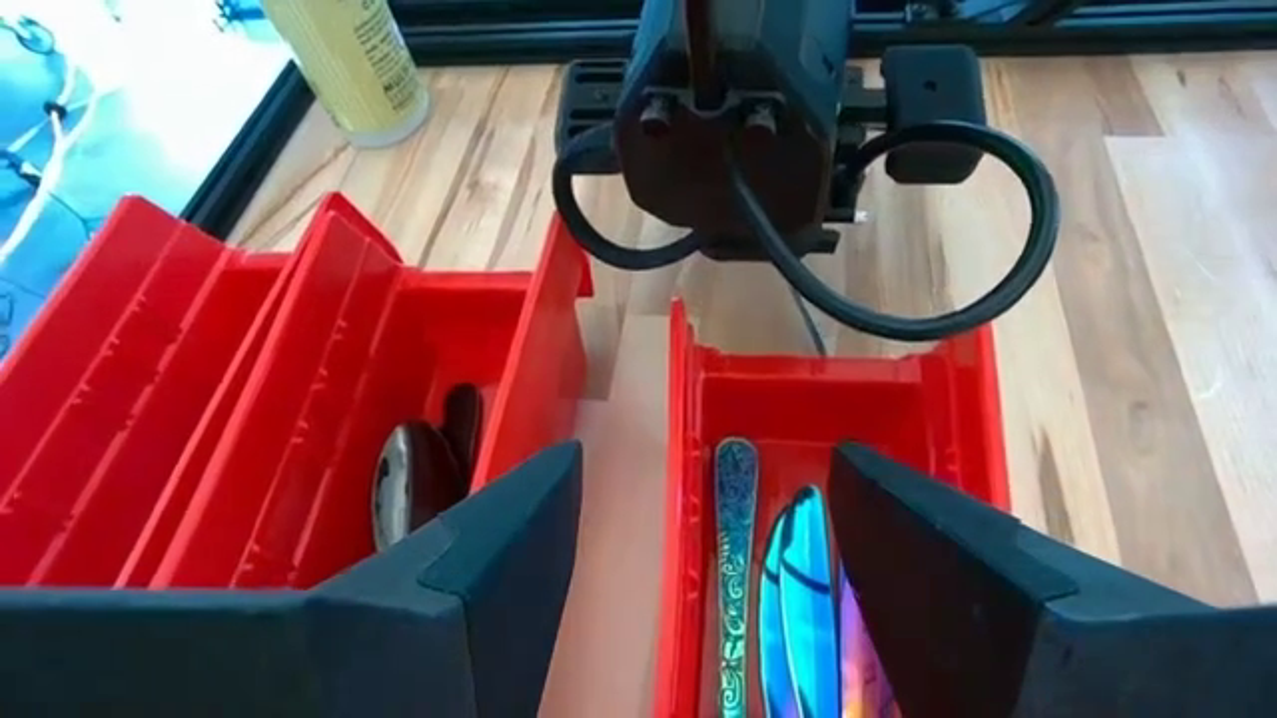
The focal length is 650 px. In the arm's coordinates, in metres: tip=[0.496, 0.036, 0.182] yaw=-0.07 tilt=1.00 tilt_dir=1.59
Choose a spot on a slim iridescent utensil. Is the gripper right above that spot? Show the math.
Slim iridescent utensil: pixel (739, 455)
Spot straight below the gripper: (735, 681)
Error right in the picture ≈ 0.009 m
Error up in the picture ≈ 0.090 m
Picture right, in the arm's axes = (cos(yaw), sin(yaw)) = (cos(-0.07), sin(-0.07)) = (0.998, -0.070)
Picture up, in the arm's axes = (-sin(yaw), cos(yaw)) = (0.070, 0.998)
Move = error right × picture right + error up × picture up = 0.009 × (0.998, -0.070) + 0.090 × (0.070, 0.998) = (0.015, 0.089) m
Goal = tip + move = (0.496, 0.036) + (0.015, 0.089) = (0.511, 0.125) m
Distance to move = √(0.015² + 0.089²) = 0.090 m
Lined up (within 0.02 m)? 0.090 ≥ 0.02, so no
